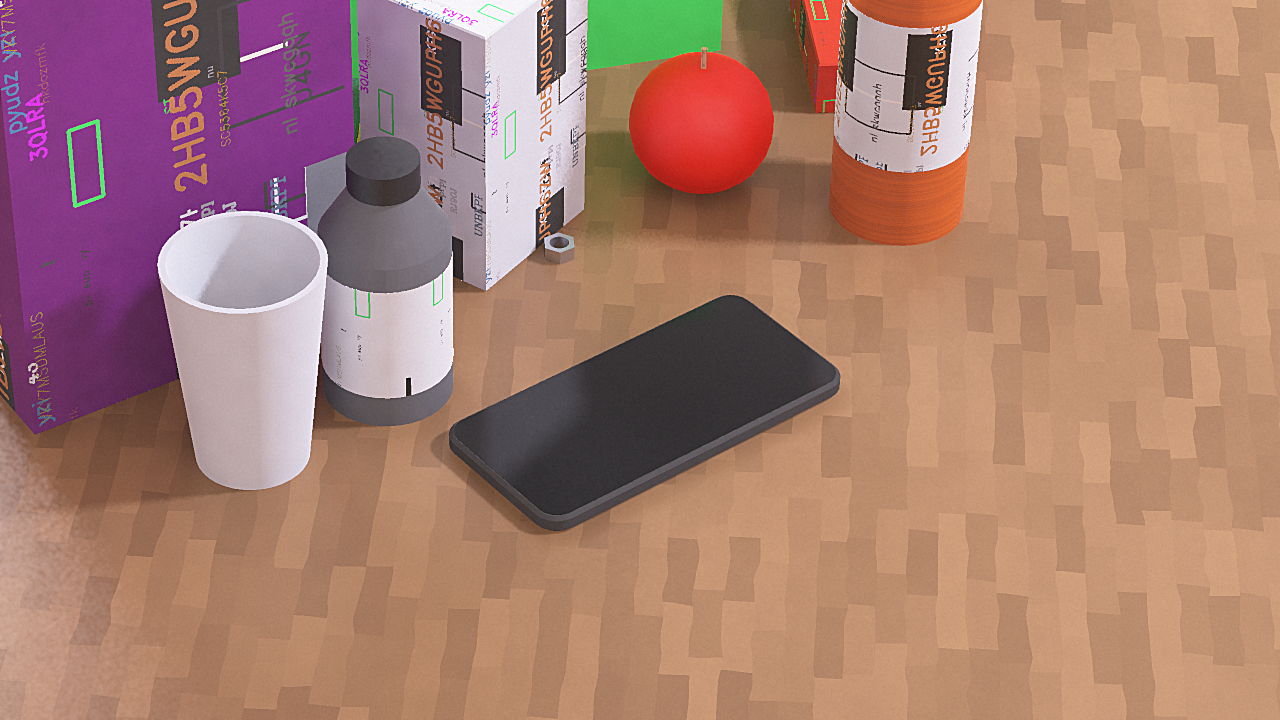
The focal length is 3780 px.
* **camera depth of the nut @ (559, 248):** 5 feet
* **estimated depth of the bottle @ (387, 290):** 5 feet
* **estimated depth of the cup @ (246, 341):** 5 feet
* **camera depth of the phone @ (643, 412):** 5 feet
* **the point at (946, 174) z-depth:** 5 feet
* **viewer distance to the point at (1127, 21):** 6 feet
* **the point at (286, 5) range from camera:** 5 feet
